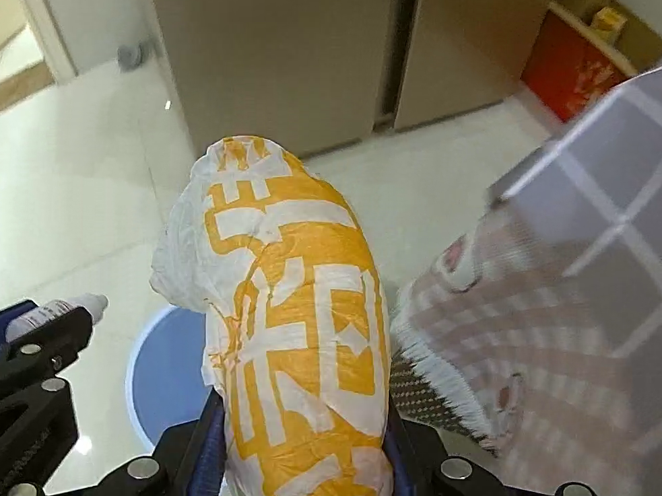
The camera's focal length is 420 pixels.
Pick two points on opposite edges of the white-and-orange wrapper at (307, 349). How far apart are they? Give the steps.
Real size ≈ 4.9 cm
Edges: (212, 386), (386, 319)
Apparent size = √((386 − 212)² + (386 − 319)²) = 186 px
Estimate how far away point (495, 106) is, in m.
1.032
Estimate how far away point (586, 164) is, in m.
0.109
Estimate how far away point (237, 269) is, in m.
0.109
